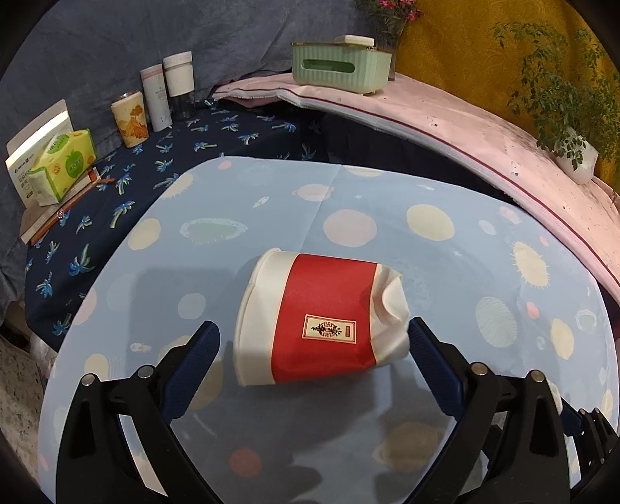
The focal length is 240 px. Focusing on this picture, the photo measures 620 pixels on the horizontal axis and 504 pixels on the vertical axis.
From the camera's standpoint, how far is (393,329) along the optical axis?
107 millimetres

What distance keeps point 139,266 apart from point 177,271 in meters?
0.049

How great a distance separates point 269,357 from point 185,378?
43 millimetres

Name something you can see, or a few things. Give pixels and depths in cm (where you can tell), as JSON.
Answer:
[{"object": "potted plant", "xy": [574, 155]}, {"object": "green tissue box", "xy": [341, 70], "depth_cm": 36.1}, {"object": "blue dotted tablecloth", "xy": [388, 202], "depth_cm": 23.2}, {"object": "green tissue pack", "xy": [62, 167]}]

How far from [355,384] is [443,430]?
6.7 centimetres

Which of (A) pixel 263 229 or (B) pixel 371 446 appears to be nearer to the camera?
(B) pixel 371 446

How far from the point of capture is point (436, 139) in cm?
29.3

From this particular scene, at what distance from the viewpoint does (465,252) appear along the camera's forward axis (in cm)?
18.8

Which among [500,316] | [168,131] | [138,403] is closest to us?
[138,403]

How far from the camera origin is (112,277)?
176 mm

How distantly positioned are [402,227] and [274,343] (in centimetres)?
15.6

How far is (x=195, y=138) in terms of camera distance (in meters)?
0.423

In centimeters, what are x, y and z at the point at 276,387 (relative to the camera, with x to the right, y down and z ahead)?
(-2.0, 7.9, 12.1)

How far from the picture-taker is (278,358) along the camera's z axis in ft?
0.340

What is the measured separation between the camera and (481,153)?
0.865ft

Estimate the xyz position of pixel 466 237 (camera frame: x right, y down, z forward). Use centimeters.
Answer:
(15.4, -1.4, 20.0)

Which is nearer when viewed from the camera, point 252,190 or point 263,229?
point 263,229

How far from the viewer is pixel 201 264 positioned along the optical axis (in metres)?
0.187
